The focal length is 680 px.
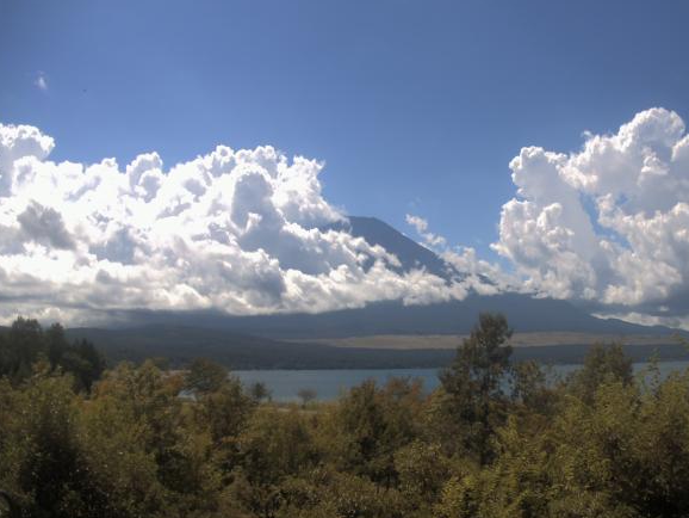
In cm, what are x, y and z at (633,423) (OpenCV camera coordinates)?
(558, 317, 1293)

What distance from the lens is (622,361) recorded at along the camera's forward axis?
149 feet

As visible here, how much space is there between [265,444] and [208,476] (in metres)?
4.04

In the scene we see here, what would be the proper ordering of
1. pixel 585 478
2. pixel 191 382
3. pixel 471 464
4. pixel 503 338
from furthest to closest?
pixel 191 382 → pixel 503 338 → pixel 471 464 → pixel 585 478

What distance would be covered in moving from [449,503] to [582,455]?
274cm

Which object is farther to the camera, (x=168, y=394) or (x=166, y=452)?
(x=168, y=394)

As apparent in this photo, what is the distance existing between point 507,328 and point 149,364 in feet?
62.9

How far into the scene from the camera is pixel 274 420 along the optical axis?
84.5 feet

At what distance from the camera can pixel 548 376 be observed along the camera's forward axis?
47276mm

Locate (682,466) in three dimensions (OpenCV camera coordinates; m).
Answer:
(6.16, 3.77, 12.20)

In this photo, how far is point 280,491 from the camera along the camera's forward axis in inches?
764

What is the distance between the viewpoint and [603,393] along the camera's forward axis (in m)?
14.6

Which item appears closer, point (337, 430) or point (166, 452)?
point (166, 452)

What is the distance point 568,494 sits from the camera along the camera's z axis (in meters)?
13.4

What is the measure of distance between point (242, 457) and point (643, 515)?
15767 mm

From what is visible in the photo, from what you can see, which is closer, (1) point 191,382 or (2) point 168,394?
(2) point 168,394

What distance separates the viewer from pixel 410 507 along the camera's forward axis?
1570 cm

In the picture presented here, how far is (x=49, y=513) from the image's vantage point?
13812 mm

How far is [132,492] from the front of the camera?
613 inches

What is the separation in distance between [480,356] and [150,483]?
916 inches

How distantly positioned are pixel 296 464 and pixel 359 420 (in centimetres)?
484

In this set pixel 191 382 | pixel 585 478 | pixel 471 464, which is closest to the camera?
pixel 585 478

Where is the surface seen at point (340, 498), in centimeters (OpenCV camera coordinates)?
(-10, 562, 1584)
